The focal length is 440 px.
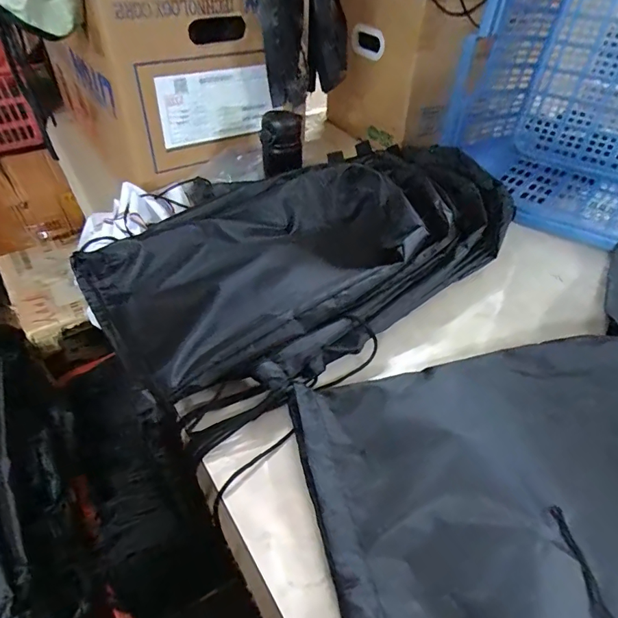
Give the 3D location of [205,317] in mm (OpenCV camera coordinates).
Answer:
(-111, 9, 476)

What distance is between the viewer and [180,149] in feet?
2.215

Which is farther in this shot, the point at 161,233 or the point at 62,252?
the point at 62,252

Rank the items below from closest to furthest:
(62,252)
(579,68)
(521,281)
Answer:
(521,281) → (579,68) → (62,252)

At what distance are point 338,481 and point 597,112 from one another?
2.814 feet

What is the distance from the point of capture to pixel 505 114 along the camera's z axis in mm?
863

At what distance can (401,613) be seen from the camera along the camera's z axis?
316 millimetres

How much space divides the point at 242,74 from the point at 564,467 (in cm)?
65.3

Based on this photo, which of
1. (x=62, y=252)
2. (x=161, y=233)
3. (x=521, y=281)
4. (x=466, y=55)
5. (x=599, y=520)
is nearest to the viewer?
(x=599, y=520)

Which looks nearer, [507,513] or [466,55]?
[507,513]

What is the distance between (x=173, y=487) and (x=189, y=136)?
0.573m

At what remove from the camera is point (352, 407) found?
43.4cm

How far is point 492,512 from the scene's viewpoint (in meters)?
0.370

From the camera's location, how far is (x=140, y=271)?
0.543 meters

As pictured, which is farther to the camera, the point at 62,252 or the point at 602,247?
the point at 62,252

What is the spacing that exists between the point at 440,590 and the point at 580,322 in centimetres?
39.4

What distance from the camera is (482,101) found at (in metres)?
0.768

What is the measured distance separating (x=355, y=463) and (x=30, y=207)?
43.83 inches

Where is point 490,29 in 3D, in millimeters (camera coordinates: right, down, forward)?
(274, -420, 664)

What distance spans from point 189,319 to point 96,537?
1.543 ft

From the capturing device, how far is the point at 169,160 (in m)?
0.675

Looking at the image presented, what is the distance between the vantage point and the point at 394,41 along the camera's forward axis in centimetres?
80.5

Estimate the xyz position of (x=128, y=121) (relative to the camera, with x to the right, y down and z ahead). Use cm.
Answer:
(-36.5, -37.9, 89.3)
